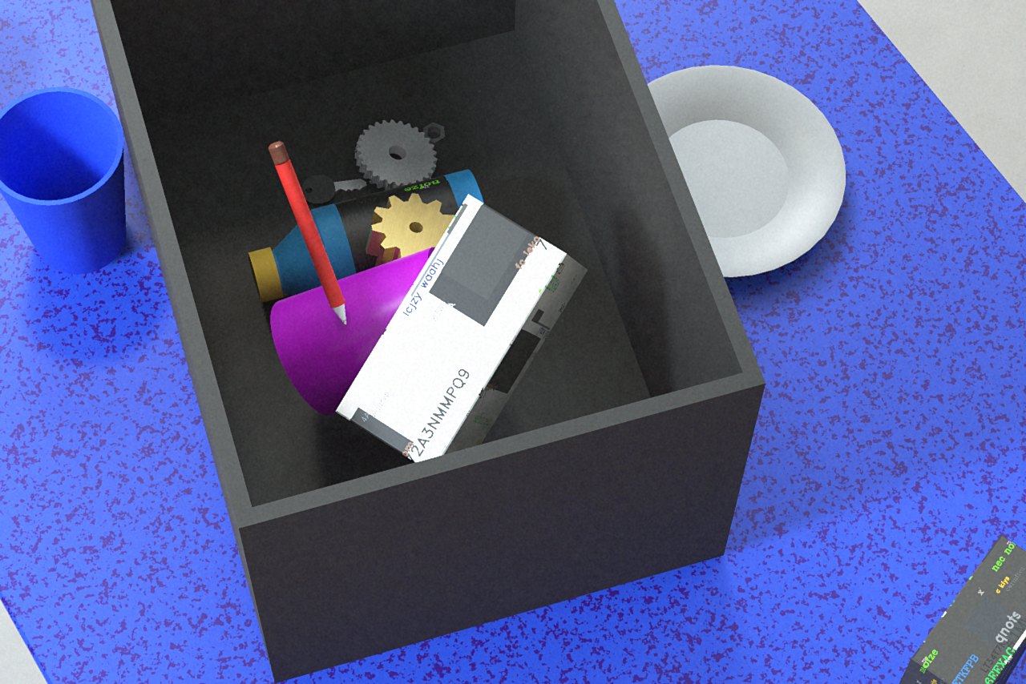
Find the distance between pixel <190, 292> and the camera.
1.16 m
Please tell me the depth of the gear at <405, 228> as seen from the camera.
1.33 m
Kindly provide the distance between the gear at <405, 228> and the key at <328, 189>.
0.12 m
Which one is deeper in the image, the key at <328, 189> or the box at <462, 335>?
The key
